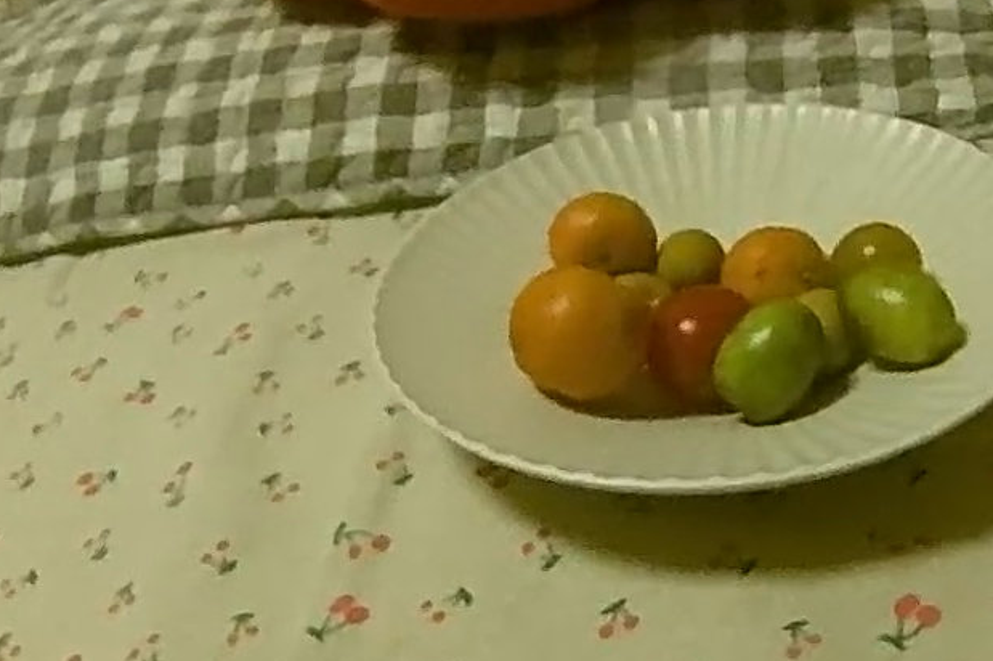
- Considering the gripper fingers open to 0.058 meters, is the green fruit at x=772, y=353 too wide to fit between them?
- No
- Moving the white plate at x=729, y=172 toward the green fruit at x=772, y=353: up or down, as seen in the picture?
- Down
